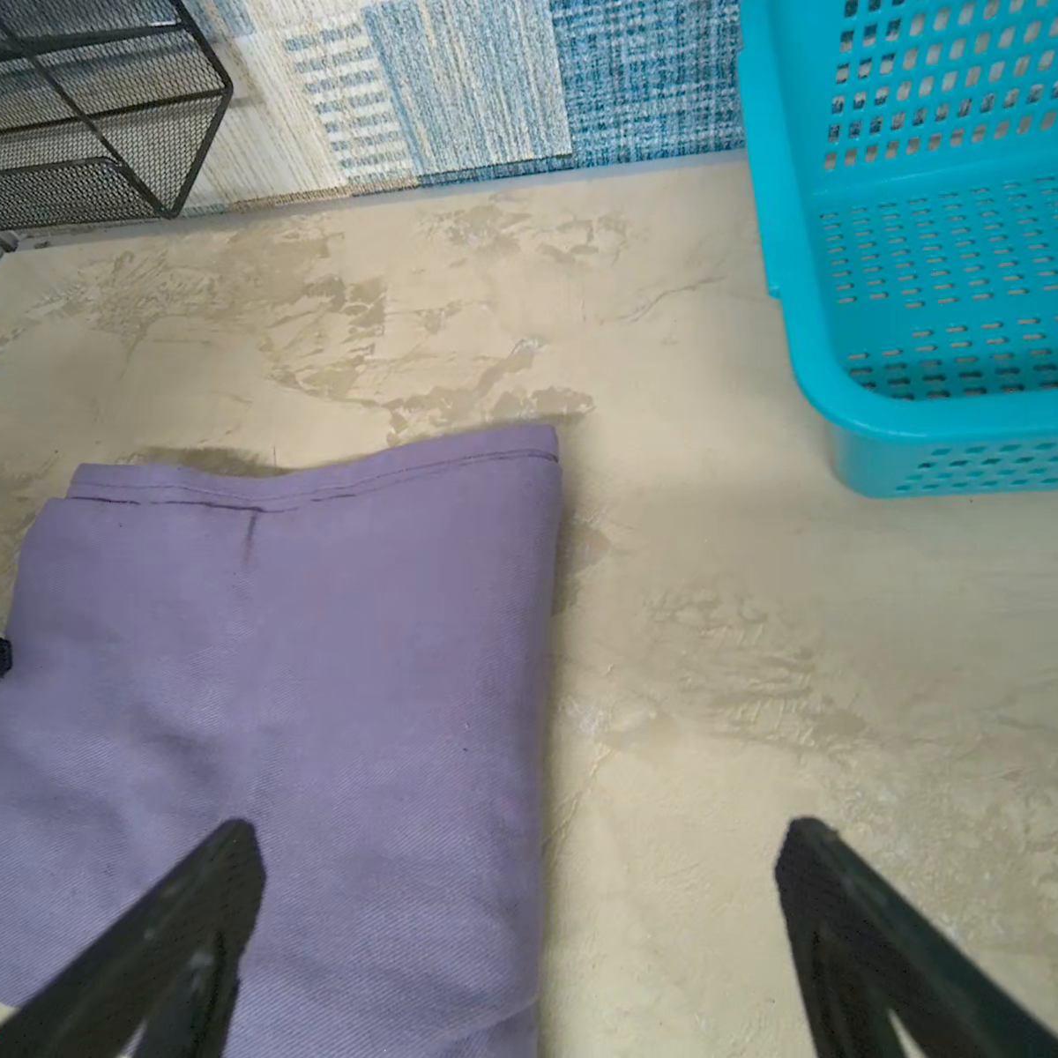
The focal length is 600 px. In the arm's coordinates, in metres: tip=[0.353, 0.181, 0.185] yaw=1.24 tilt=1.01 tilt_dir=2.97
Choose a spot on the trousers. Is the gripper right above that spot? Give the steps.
Trousers: pixel (277, 687)
Where the gripper would land: (628, 885)
Offset right in the image: about -0.166 m
Offset up in the image: about 0.079 m
Image right, in the arm's axes = (cos(yaw), sin(yaw)) = (cos(1.24), sin(1.24)) = (0.325, 0.946)
Image up, in the arm's axes = (-sin(yaw), cos(yaw)) = (-0.946, 0.325)
Move = offset right * image right + offset up * image up = -0.166 * (0.325, 0.946) + 0.079 * (-0.946, 0.325) = (-0.129, -0.131) m
New position = tip + move = (0.353, 0.181) + (-0.129, -0.131) = (0.224, 0.050) m
Distance to move = sqrt((-0.129)^2 + (-0.131)^2) = 0.184 m
Lined up (within 0.02 m)? 0.184 >= 0.02, so no
